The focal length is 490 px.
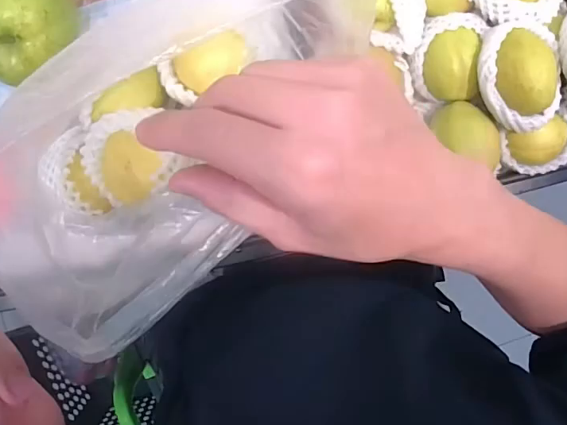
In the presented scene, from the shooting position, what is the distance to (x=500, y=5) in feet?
1.147

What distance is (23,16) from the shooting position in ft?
1.031

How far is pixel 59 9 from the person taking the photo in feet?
1.086

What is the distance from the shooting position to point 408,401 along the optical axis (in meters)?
0.266

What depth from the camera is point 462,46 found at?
0.371 metres

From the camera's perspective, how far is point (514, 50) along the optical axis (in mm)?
342

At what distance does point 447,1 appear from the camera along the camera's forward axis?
367 millimetres

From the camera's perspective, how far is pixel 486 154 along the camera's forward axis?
1.249 ft

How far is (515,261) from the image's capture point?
238mm
